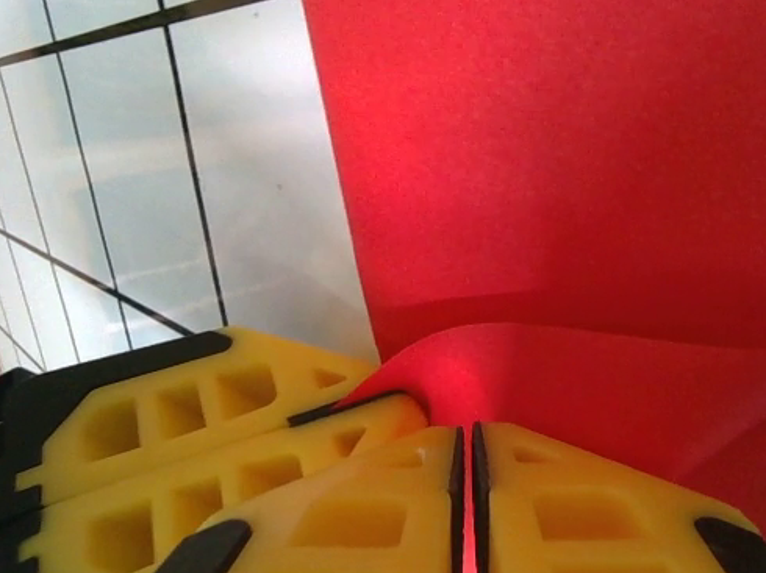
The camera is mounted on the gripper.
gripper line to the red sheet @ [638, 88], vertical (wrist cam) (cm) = up: 5.4
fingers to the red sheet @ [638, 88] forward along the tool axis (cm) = 0.9
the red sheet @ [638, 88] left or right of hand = right
